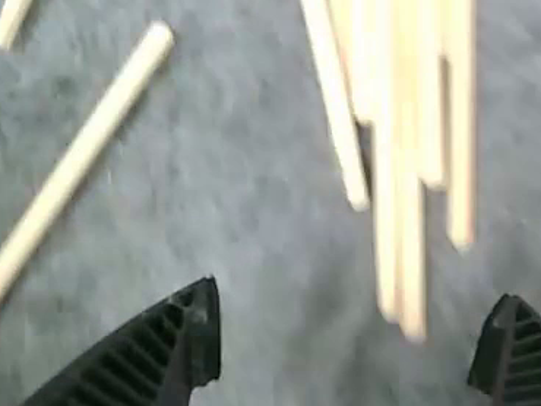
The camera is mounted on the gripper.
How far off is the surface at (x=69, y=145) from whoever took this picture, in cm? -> ~15.9 cm
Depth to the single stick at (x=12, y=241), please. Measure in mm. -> ~156 mm
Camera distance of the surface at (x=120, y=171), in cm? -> ~16.0 cm
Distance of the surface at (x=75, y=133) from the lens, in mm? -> ~159 mm
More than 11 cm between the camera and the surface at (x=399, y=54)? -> yes
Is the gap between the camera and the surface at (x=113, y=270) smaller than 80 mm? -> no
